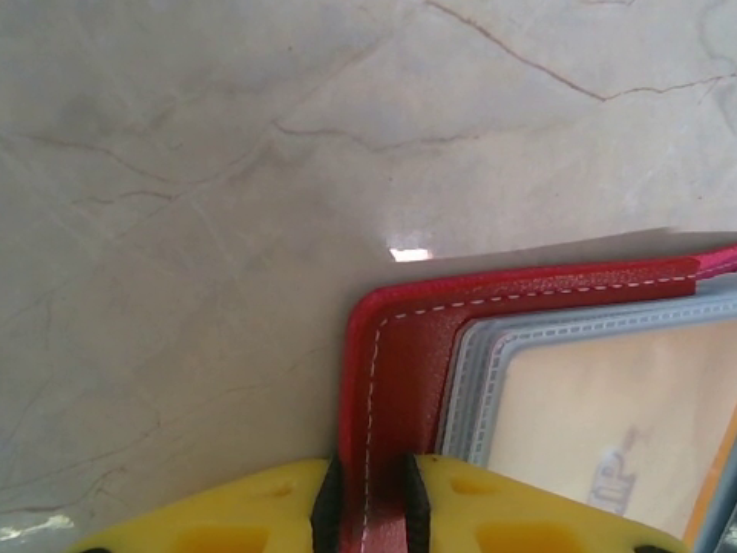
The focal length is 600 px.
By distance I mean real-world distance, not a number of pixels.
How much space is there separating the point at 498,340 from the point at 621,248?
2.9 cm

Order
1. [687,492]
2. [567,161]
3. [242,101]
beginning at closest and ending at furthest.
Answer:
[242,101] < [567,161] < [687,492]

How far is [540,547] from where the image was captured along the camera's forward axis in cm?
7.0

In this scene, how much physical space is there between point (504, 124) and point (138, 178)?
4.4 centimetres

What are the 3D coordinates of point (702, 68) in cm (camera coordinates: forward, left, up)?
(8.4, -4.8, 3.0)

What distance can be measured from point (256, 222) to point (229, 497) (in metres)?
0.034

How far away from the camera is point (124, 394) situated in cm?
7.2

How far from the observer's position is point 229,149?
6.4cm

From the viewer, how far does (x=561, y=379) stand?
0.291ft

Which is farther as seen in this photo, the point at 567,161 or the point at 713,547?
the point at 713,547

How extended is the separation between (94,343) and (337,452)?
39 millimetres

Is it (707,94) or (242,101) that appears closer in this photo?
(242,101)

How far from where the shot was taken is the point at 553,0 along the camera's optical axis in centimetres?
7.1

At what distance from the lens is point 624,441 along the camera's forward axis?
10.0 centimetres

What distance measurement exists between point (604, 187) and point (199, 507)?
0.069 meters

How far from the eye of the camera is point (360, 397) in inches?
3.22

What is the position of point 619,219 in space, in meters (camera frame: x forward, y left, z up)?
(0.091, -0.038, 0.009)

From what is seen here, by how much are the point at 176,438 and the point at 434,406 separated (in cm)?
3.5

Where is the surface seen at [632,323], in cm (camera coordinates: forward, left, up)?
(8.9, -3.9, -0.7)

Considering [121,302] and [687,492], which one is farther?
[687,492]

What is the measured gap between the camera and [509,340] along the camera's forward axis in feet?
0.270

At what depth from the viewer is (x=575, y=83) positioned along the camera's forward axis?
0.077m

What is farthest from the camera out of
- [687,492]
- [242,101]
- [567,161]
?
[687,492]
